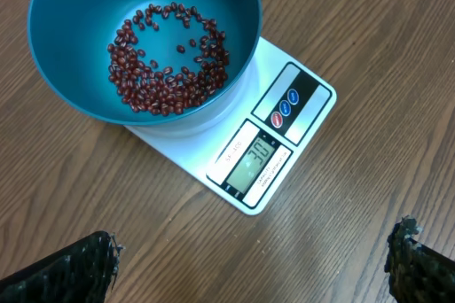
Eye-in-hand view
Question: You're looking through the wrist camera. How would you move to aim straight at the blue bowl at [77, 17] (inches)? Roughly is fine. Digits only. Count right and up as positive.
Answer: -6, 3

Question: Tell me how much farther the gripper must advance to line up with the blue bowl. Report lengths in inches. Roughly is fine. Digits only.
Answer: 7

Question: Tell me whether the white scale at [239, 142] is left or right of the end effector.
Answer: left

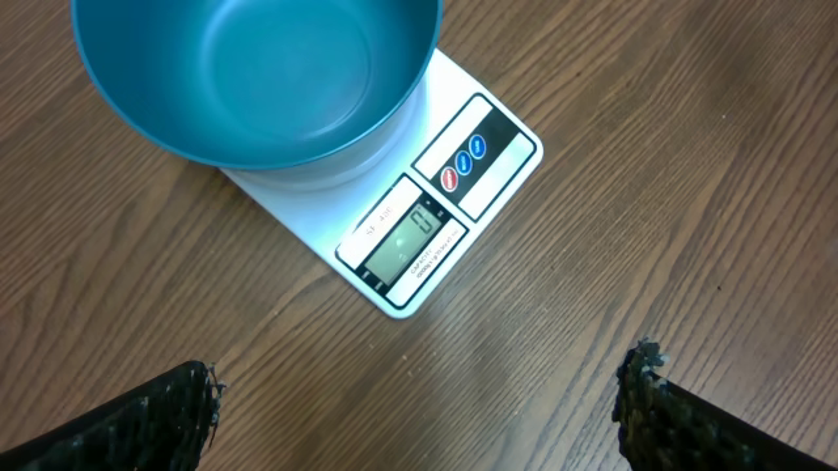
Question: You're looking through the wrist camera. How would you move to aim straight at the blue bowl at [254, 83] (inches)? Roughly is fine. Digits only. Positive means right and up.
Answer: -4, 2

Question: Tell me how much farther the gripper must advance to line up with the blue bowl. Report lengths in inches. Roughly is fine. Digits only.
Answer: 8

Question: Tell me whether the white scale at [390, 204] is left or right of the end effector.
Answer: left

